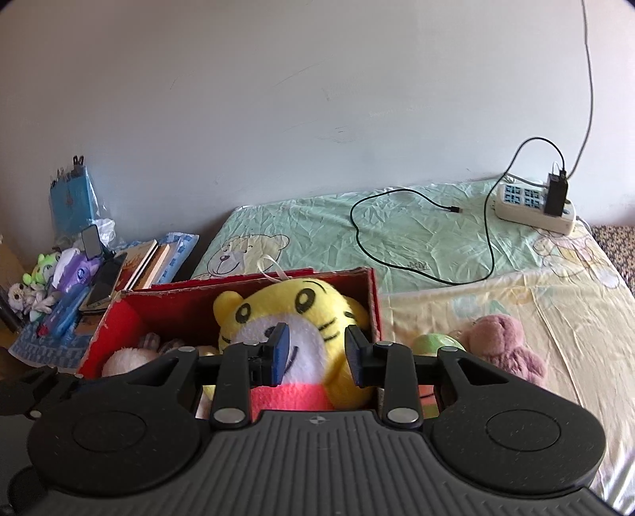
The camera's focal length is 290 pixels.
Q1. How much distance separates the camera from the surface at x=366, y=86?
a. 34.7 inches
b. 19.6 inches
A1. b.

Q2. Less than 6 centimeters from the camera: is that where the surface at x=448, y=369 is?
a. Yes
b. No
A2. b.

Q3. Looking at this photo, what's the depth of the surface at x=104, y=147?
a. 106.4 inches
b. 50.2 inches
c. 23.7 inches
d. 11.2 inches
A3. c.

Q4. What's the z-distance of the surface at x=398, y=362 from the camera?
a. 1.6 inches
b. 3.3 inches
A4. b.

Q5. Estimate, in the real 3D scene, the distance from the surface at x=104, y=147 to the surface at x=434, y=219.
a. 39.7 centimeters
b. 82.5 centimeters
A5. b.

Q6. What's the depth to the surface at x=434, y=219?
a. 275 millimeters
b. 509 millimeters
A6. b.

